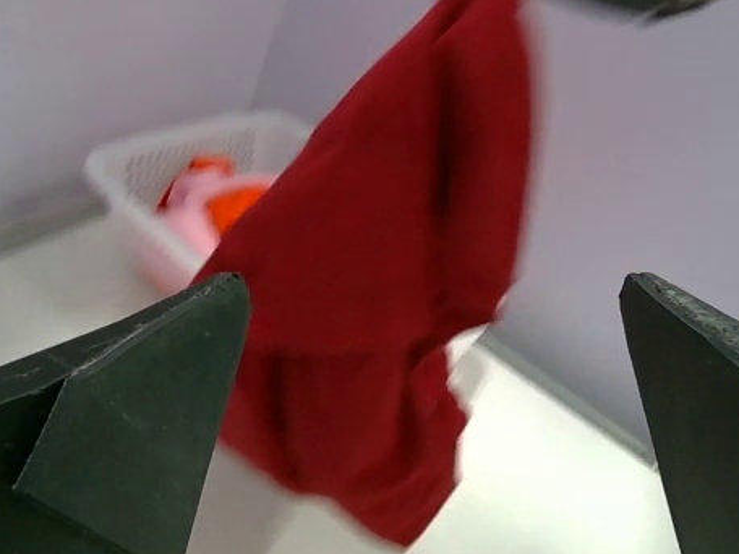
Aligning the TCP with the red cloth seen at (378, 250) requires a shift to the left.
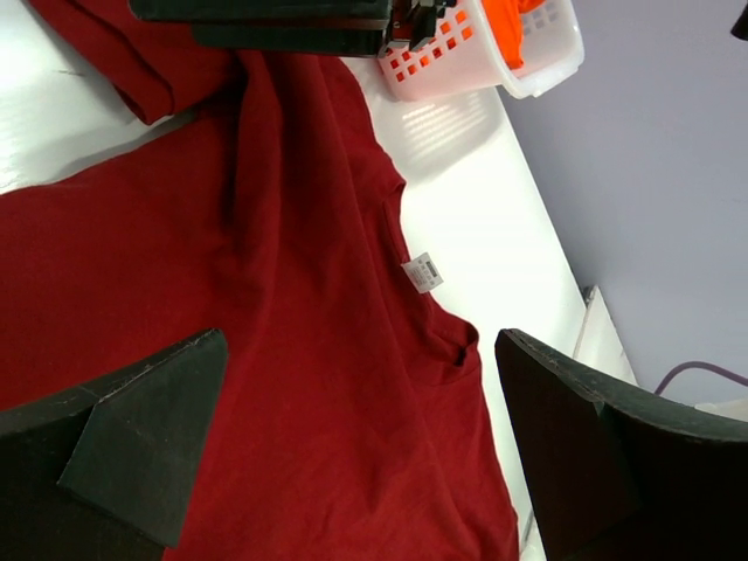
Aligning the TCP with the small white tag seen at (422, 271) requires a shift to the right.
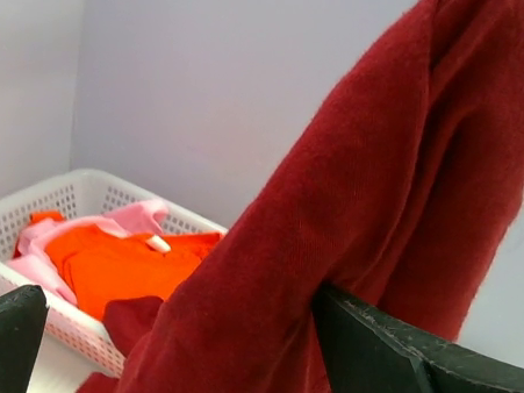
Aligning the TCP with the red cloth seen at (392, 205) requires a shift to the right.
